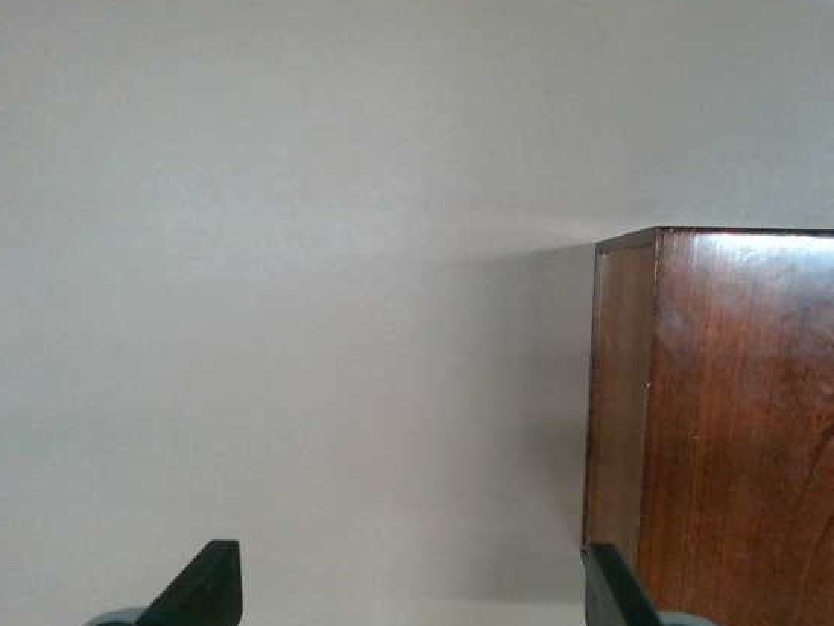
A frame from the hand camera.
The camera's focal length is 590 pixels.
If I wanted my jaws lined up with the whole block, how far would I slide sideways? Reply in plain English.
It comes to 9.3 inches to the right.

